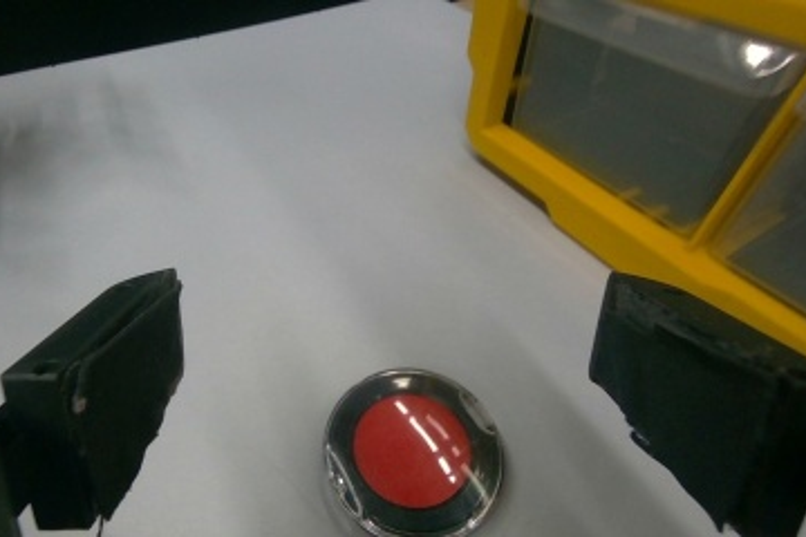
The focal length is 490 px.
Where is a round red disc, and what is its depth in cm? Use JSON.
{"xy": [413, 441], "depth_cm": 16.8}
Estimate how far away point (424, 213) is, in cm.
26.4
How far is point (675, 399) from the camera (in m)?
0.07
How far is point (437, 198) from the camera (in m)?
0.27
